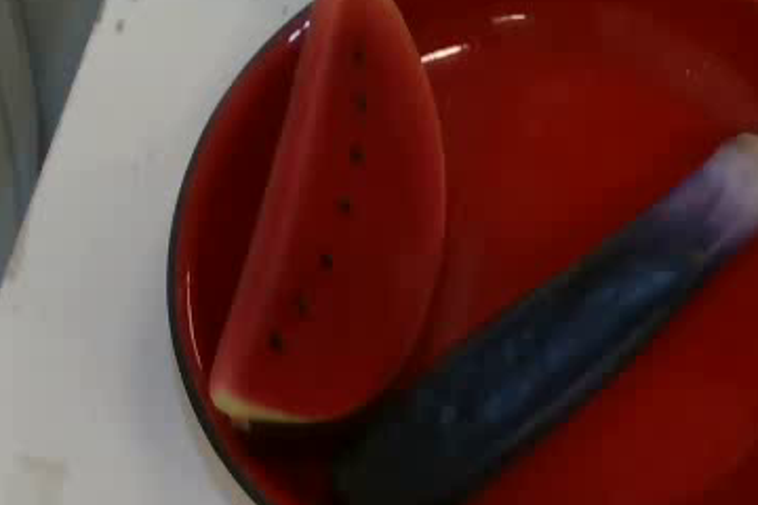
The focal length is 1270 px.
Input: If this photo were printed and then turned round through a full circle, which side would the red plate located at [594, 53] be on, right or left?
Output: right
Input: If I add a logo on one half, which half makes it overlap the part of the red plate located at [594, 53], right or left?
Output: right
